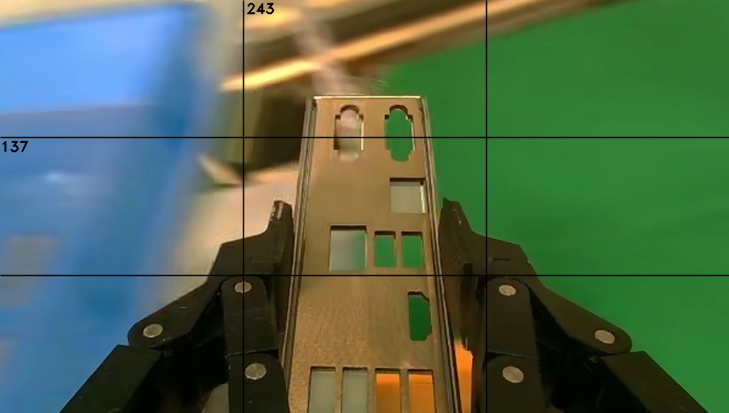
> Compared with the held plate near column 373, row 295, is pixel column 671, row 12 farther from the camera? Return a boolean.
true
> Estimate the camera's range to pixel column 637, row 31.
70.4 cm
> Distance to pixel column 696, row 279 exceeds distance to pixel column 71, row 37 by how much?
10.9 cm
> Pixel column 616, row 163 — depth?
57.2 cm
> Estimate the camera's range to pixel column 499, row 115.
67.0 cm
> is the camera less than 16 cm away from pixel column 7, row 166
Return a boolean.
false
